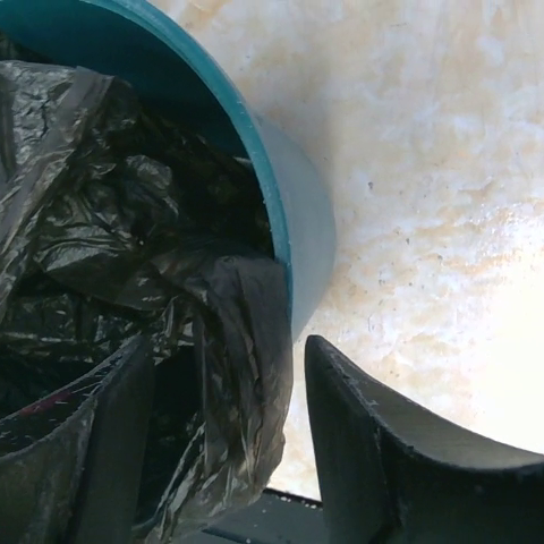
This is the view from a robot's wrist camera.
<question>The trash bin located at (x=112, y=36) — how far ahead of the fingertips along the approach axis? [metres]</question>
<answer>0.145 m</answer>
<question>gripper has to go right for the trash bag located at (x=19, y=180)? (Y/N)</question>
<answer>N</answer>
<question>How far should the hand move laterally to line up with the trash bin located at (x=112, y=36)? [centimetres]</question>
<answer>Left by 5.4 cm</answer>
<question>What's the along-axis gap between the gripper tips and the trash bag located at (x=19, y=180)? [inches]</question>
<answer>1.4 in</answer>
